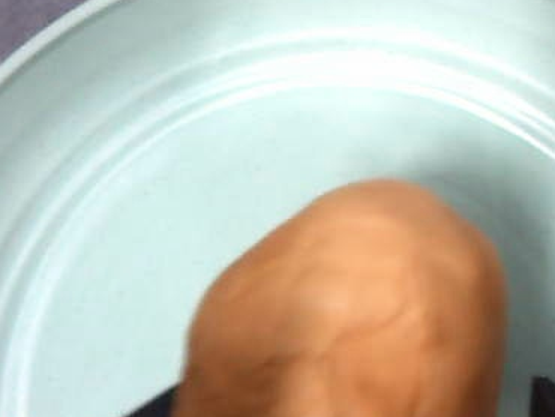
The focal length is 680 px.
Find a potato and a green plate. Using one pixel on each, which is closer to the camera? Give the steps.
Potato: pixel (320, 333), depth ≈ 8.4 cm
Green plate: pixel (63, 185), depth ≈ 15.8 cm
Comparison: 8.4 < 15.8
Closer: potato
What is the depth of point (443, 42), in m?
0.144
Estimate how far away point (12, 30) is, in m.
0.179
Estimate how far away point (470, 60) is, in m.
0.144
